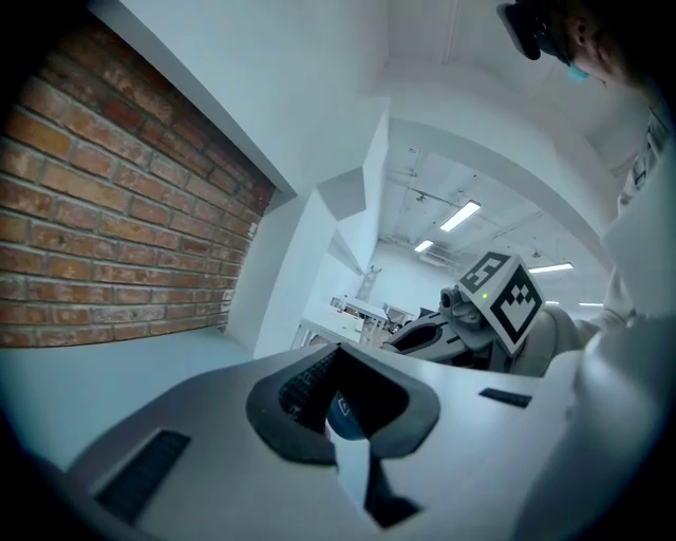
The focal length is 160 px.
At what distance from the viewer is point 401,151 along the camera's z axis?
1875 millimetres

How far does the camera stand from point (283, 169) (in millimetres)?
489

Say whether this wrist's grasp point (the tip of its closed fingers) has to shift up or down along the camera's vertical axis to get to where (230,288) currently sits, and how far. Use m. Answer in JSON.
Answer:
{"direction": "down", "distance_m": 0.041}

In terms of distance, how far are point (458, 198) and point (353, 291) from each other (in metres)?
3.12

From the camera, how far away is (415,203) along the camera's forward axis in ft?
9.66

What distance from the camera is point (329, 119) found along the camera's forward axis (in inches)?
22.58

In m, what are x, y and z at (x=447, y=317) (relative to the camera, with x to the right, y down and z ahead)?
(0.132, 0.060, 0.165)

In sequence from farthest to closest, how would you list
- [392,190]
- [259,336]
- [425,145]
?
[392,190], [425,145], [259,336]

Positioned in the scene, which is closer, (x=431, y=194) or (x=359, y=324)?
(x=359, y=324)

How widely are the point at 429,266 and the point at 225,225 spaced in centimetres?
451.7

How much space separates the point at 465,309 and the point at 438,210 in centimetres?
353.4

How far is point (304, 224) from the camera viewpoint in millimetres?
662

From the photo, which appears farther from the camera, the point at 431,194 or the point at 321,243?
the point at 431,194

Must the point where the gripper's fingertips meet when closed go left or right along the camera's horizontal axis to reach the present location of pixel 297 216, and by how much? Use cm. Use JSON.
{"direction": "left", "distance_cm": 17.0}

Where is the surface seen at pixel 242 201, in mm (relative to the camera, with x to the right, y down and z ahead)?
(-360, -252, 528)

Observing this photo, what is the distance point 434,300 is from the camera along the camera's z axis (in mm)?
3831

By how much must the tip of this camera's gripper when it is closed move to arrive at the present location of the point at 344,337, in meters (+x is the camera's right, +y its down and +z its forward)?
(0.046, 0.447, 0.970)

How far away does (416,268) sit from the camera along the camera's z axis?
404.1cm

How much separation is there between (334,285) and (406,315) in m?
2.71

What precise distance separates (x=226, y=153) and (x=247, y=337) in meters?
0.72

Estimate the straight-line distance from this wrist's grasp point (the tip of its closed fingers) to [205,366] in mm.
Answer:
546

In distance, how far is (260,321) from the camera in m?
0.61

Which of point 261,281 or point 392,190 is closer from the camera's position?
point 261,281

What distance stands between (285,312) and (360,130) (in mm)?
944

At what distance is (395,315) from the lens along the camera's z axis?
4126 mm

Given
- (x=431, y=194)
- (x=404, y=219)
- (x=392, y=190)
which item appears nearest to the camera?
(x=431, y=194)

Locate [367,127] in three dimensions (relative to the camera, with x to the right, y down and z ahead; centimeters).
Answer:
(13.7, -64.4, 58.5)
